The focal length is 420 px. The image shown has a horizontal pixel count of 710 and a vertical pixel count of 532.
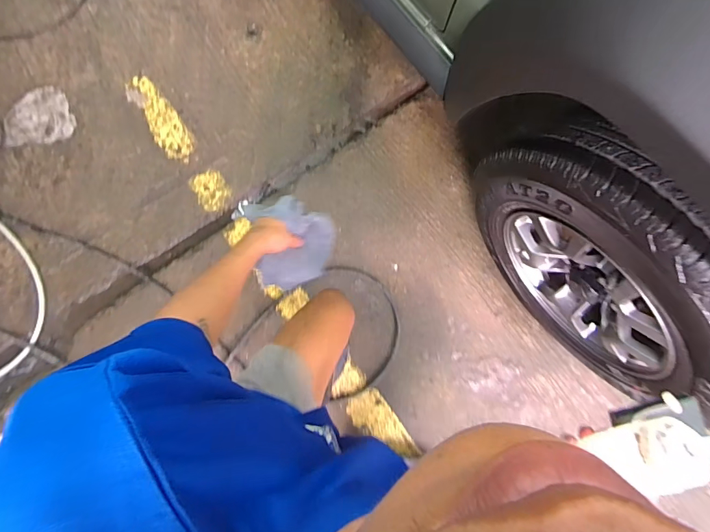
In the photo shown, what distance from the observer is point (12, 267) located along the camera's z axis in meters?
1.276

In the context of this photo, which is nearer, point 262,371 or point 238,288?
point 238,288

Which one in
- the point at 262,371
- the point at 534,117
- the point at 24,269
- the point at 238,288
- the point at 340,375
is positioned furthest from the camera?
the point at 24,269

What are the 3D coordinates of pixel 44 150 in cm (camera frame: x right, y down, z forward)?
(-98.6, -36.6, 134.0)

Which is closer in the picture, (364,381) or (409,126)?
(364,381)

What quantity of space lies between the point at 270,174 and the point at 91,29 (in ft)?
2.586

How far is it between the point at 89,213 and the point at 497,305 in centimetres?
123.6

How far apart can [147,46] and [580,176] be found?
1.381 meters

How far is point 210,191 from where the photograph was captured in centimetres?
128.7

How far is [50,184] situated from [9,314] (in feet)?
1.364

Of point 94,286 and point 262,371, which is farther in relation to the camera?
point 94,286

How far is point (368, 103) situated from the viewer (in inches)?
51.45

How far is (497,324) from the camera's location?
114.7 cm

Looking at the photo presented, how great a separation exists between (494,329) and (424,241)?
31.2 cm

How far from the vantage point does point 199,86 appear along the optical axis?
135.0 cm

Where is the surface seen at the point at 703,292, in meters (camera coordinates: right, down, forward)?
(0.449, 0.034, 0.542)

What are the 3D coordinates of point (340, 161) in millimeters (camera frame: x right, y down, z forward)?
(-43, -315, 1276)

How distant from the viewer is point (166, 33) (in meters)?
1.373

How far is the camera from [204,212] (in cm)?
128.2

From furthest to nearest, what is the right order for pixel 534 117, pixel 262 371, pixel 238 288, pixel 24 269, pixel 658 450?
pixel 24 269
pixel 534 117
pixel 262 371
pixel 238 288
pixel 658 450

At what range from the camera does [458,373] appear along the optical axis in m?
1.138

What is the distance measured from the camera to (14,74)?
1.382 m

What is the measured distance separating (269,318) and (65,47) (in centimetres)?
113.6
